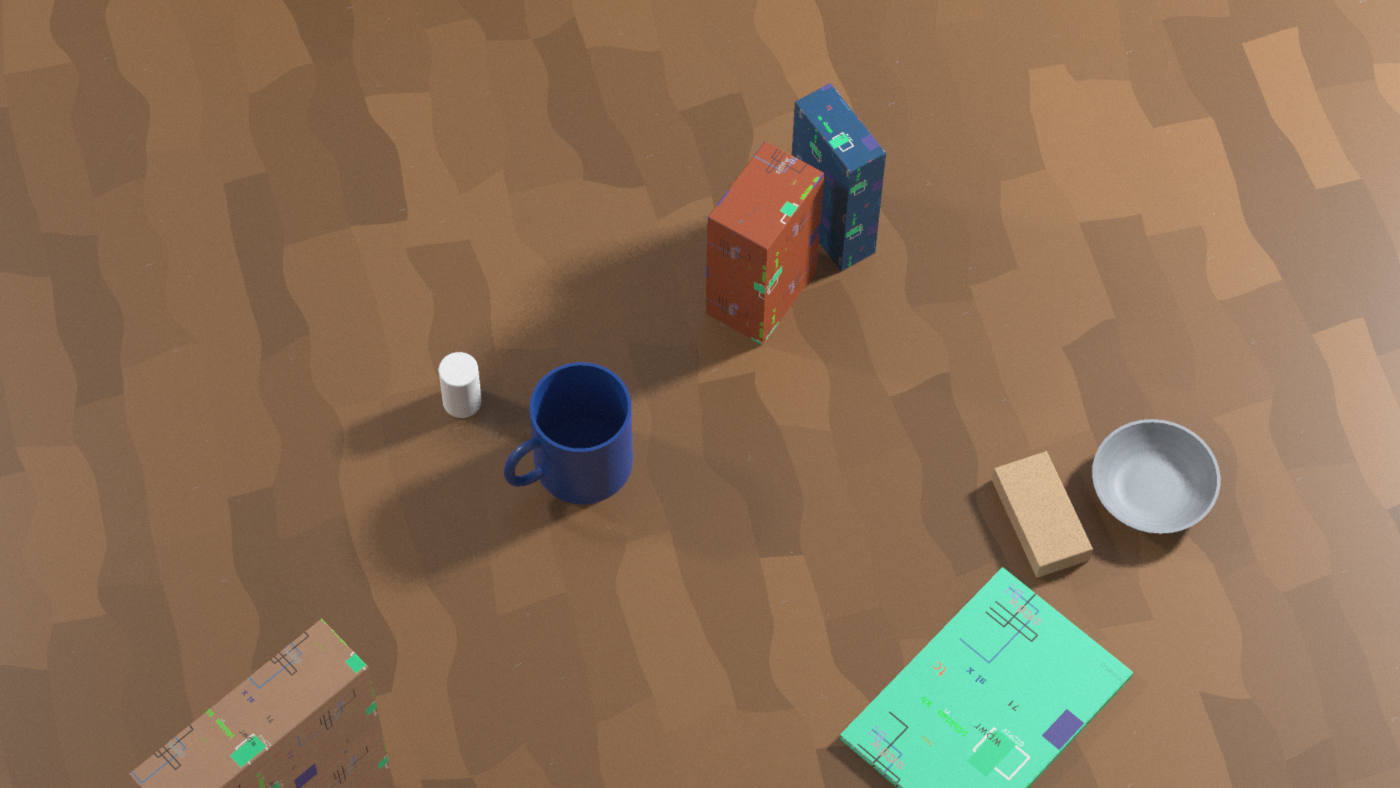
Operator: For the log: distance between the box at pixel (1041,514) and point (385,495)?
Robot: 0.59 meters
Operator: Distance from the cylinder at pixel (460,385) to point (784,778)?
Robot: Best guess: 0.46 meters.
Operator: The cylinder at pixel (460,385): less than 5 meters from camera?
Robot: Yes.
